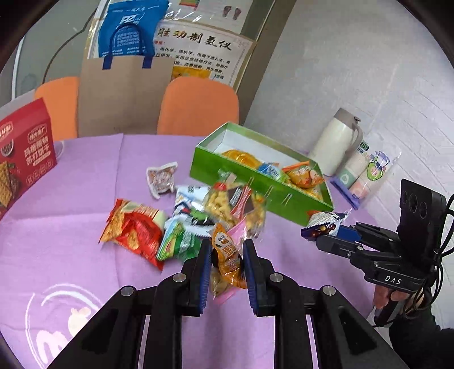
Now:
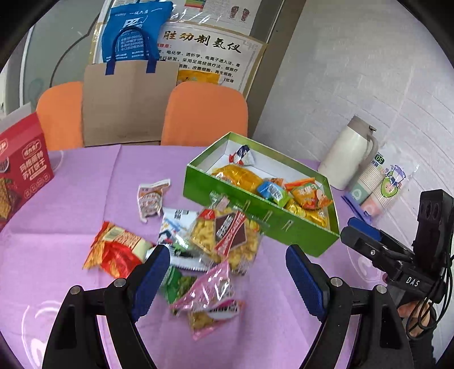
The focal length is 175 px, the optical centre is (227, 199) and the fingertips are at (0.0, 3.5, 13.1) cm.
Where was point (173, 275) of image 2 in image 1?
[193, 241]
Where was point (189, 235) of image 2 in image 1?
[204, 205]
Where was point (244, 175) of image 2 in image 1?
[245, 158]
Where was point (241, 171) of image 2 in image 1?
[241, 155]
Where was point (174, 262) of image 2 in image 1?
[192, 231]
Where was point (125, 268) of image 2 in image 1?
[147, 236]
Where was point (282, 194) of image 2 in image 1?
[280, 173]
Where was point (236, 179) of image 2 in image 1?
[238, 161]
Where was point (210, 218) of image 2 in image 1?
[222, 189]
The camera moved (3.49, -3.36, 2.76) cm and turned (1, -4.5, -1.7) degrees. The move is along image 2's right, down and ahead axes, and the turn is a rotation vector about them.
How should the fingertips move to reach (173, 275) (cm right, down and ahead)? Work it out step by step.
Match in image 1: (193, 241)
Lens distortion: too large to triangulate
Depth by eye ≈ 17.6 cm
Right of the camera ≈ -6.1 cm
Down from the camera ≈ 8.5 cm
From the fingertips = (right, down, depth) − fingertips = (-6.1, 8.5, 17.6) − (0.0, 3.5, 13.1) = (-6.1, 5.0, 4.5) cm
Between the fingers? no
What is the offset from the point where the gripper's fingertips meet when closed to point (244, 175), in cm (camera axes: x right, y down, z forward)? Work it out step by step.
Match in image 1: (245, 158)
Lens distortion: small
Corrected for the turn = (245, 158) rotated by (-1, 4.5, 1.7) degrees = (260, 162)
Disparity in x = 260 − 244 = 16 px
Pixels from centre = 260 − 227 = 33 px
Depth = (focal length × move right − pixels from centre × move ahead) ÷ disparity = (175 × 3.49 − 33 × 2.76) ÷ 16 = (610.75 − 91.08) ÷ 16 = 519.67 ÷ 16 = 32.5 cm
Right of the camera = (x − centre x) × depth ÷ focal length = (244 − 227) × 32.5 ÷ 175 = 3.2 cm
Down from the camera = (y − centre y) × depth ÷ focal length = (175 − 199) × 32.5 ÷ 175 = -4.5 cm
From the fingertips = (right, down, depth) − fingertips = (3.2, -4.5, 32.5) − (0.0, 3.5, 13.1) = (3.2, -8.0, 19.4) cm
Between the fingers? no
